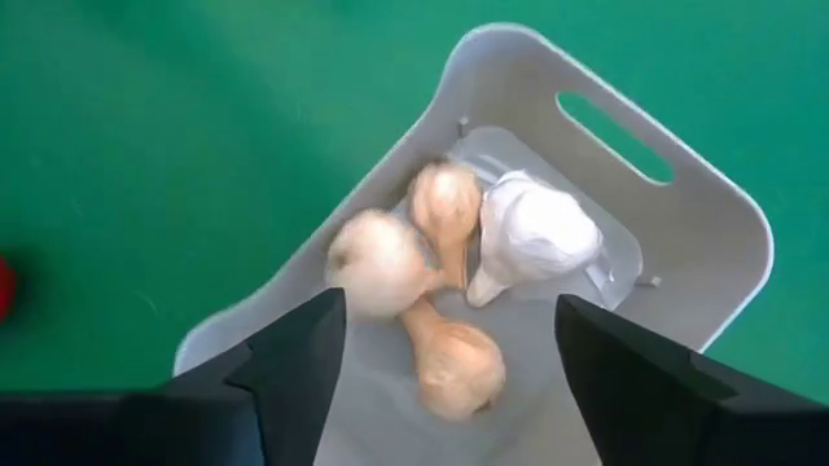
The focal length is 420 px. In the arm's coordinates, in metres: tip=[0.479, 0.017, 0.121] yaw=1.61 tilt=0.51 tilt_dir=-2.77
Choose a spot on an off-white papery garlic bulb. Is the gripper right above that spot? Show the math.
Off-white papery garlic bulb: pixel (376, 267)
Where the gripper would land: (475, 297)
Offset right in the image ≈ -0.038 m
Offset up in the image ≈ 0.013 m
Image right, in the arm's axes = (cos(yaw), sin(yaw)) = (cos(1.61), sin(1.61)) = (-0.039, 0.999)
Image up, in the arm's axes = (-sin(yaw), cos(yaw)) = (-0.999, -0.039)
Move = offset right * image right + offset up * image up = -0.038 * (-0.039, 0.999) + 0.013 * (-0.999, -0.039) = (-0.012, -0.038) m
New position = tip + move = (0.479, 0.017) + (-0.012, -0.038) = (0.467, -0.021) m
Length of the move = sqrt((-0.012)^2 + (-0.038)^2) = 0.040 m
Lined up (within 0.02 m)? 0.040 >= 0.02, so no
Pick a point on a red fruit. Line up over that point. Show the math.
Red fruit: pixel (7, 276)
Where the gripper would land: (475, 297)
Offset right in the image ≈ -0.271 m
Offset up in the image ≈ 0.012 m
Image right, in the arm's axes = (cos(yaw), sin(yaw)) = (cos(1.61), sin(1.61)) = (-0.039, 0.999)
Image up, in the arm's axes = (-sin(yaw), cos(yaw)) = (-0.999, -0.039)
Move = offset right * image right + offset up * image up = -0.271 * (-0.039, 0.999) + 0.012 * (-0.999, -0.039) = (-0.001, -0.271) m
New position = tip + move = (0.479, 0.017) + (-0.001, -0.271) = (0.478, -0.254) m
Length of the move = sqrt((-0.001)^2 + (-0.271)^2) = 0.271 m
Lined up before moving (within 0.02 m)? 0.271 >= 0.02, so no
